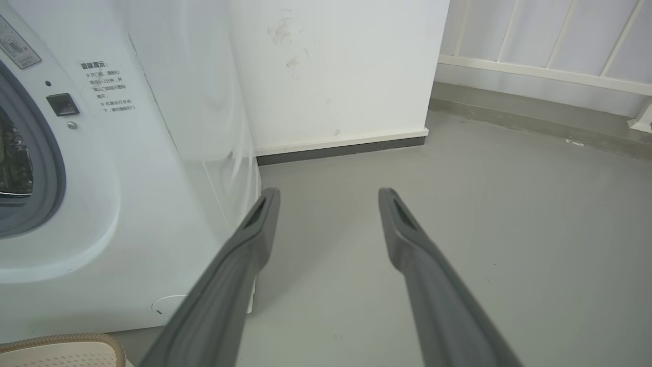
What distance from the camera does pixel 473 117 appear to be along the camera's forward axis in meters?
1.25

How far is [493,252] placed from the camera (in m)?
0.65

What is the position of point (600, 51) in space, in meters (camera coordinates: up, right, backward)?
(0.570, 1.222, -1.032)

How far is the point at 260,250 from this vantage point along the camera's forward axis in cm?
8.7

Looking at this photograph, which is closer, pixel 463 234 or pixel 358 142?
pixel 463 234

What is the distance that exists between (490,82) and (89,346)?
1807 mm

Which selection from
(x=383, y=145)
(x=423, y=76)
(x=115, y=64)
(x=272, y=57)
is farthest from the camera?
(x=383, y=145)

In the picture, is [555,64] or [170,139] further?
[555,64]

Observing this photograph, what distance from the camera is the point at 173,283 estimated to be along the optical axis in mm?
420

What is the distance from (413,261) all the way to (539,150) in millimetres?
1264

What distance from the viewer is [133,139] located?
26.2 centimetres

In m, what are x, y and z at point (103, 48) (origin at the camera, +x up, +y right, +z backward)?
(0.115, -0.192, -0.211)

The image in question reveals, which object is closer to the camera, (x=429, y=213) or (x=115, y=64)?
(x=115, y=64)

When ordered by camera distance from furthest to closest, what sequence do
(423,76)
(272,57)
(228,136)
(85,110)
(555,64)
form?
(555,64)
(423,76)
(272,57)
(228,136)
(85,110)

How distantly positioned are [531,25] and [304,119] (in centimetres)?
116.4

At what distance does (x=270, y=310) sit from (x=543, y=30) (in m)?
1.60

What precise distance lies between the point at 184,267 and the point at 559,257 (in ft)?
2.84

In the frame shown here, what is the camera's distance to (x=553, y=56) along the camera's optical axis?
112.7 centimetres

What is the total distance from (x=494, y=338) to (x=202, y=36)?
0.53 meters

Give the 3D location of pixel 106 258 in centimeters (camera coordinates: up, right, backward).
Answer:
(-11.5, -31.9, -35.9)

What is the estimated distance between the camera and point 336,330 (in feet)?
1.72

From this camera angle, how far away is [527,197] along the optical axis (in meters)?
0.80

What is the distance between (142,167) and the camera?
283 mm
